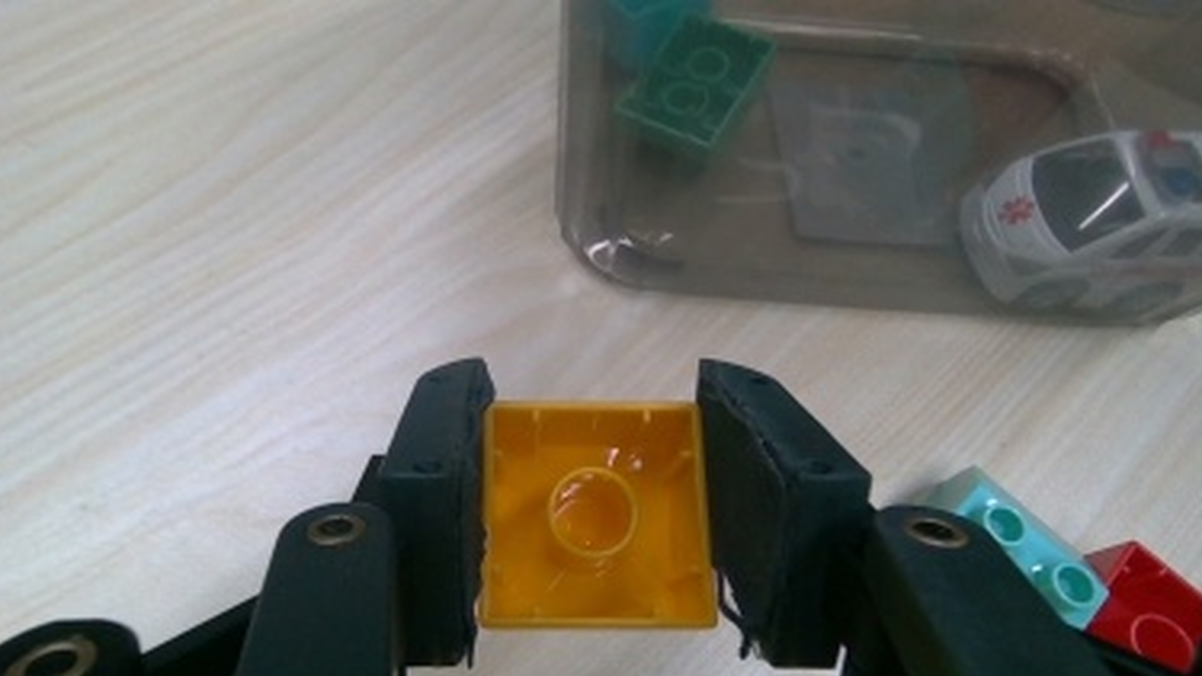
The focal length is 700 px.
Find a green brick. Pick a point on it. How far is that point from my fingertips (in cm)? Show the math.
Where the fingertips would meet: pixel (591, 431), depth ≈ 11.4 cm
Green brick: pixel (690, 84), depth ≈ 22.5 cm
Ahead = object depth - fingertip depth = 22.5 - 11.4 = 11.1 cm
Right of the fingertips ≈ 4.2 cm
Down from the fingertips ≈ -10.5 cm
Distance = sqrt(ahead^2 + right^2 + down^2) = sqrt(11.1^2 + 4.2^2 + (-10.5)^2) = 15.8 cm
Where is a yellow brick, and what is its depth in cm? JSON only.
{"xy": [591, 514], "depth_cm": 8.9}
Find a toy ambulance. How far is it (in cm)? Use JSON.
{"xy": [1097, 213], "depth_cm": 18.5}
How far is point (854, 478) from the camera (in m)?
0.073
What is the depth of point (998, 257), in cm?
20.0
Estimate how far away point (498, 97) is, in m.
0.241
